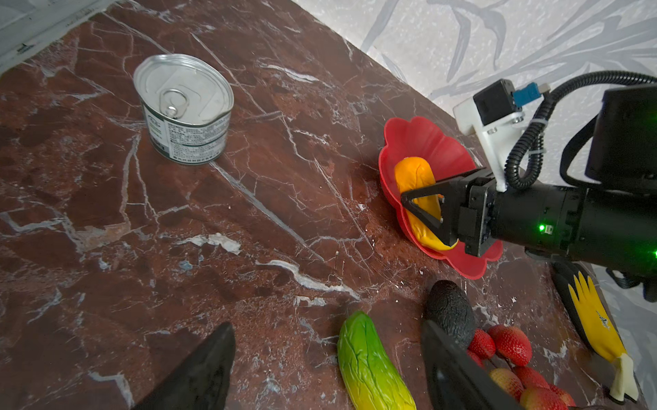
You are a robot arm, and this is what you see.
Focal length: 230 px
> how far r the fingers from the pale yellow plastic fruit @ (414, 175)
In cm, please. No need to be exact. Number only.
28
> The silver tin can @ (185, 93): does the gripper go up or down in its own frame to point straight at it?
up
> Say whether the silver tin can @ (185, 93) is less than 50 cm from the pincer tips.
Yes.
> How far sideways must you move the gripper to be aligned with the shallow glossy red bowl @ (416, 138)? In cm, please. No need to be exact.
16 right
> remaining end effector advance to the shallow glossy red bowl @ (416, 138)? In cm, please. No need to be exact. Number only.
35
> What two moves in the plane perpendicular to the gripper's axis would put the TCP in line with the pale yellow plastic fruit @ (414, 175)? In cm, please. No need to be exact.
13 right; 3 down
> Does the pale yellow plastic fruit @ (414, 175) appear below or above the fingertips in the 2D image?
Above.
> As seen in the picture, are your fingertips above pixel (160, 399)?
Yes.
